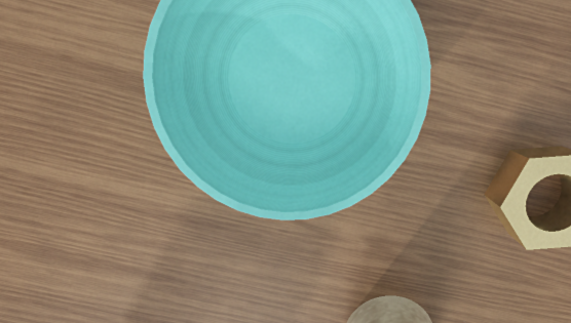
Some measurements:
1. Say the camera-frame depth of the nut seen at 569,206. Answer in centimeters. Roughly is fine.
Approximately 20 cm.
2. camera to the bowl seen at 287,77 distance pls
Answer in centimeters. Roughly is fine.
Close to 20 cm.
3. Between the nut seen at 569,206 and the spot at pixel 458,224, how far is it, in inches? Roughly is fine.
approx 2 in
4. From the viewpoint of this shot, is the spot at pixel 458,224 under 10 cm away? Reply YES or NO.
NO
